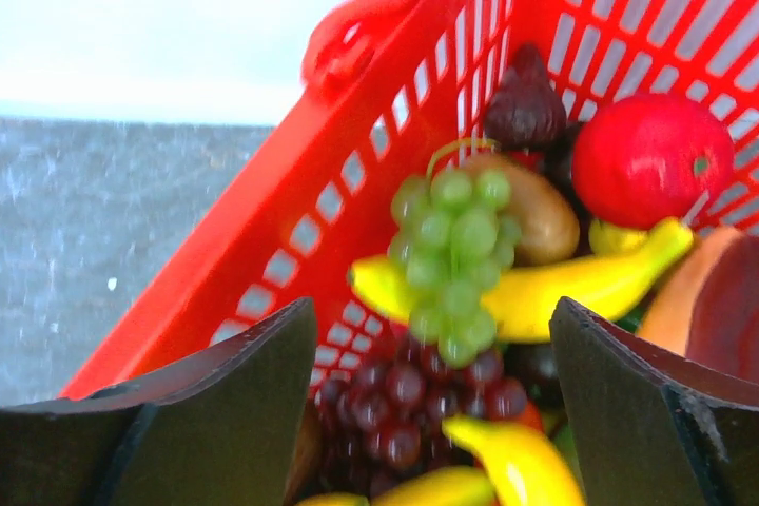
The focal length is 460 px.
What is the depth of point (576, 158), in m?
0.25
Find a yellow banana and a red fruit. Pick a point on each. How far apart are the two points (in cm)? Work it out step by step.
Yellow banana: at (525, 466), depth ≈ 19.5 cm
Red fruit: at (653, 148), depth ≈ 21.8 cm
Gap in the image plane ≈ 15.7 cm
Depth gap = 21.8 - 19.5 = 2.3 cm
Distance = √(gap in the image plane² + depth gap²) = √(15.7² + 2.3²) = 15.9 cm
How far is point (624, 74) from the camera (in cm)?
25.5
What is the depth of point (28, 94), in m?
0.42
